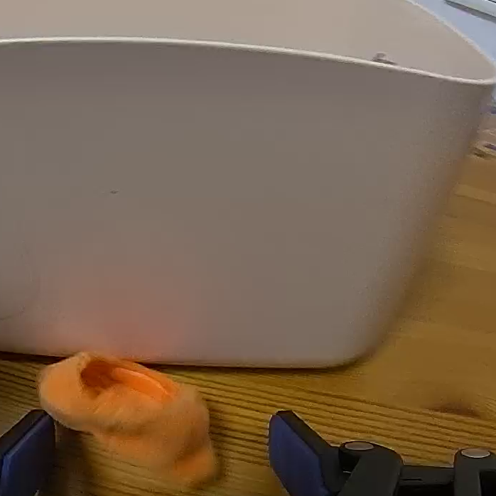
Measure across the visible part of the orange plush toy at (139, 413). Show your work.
Actual size ≈ 5.7 cm
Opposite edges: (45, 368), (212, 449)
Size in the image = √((212 - 45)² + (449 - 368)²) = 186 px
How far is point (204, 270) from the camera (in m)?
0.143
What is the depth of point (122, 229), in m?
0.133
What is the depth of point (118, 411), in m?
0.148
